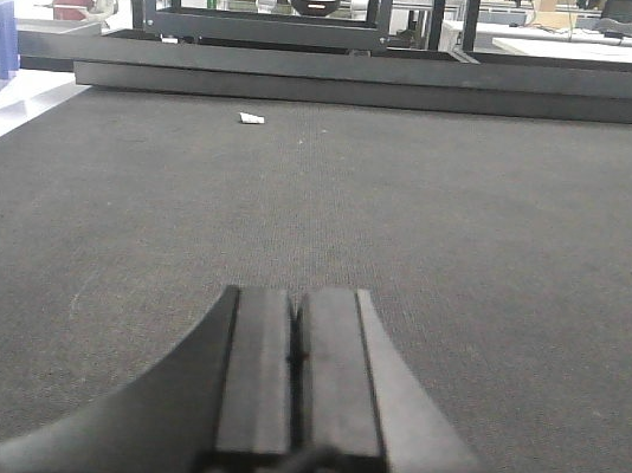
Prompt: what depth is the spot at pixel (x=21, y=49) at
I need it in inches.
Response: Its depth is about 35.8 in.

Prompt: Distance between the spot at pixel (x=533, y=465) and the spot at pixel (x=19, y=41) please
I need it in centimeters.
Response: Straight line: 94.8 cm.

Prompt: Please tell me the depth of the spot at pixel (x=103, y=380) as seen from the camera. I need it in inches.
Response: 12.2 in.

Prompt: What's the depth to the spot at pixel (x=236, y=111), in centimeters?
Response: 84.8 cm or so.

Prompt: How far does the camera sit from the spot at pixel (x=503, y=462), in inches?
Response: Approximately 11.4 in.

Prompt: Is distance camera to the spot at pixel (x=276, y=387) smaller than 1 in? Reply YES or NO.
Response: NO.

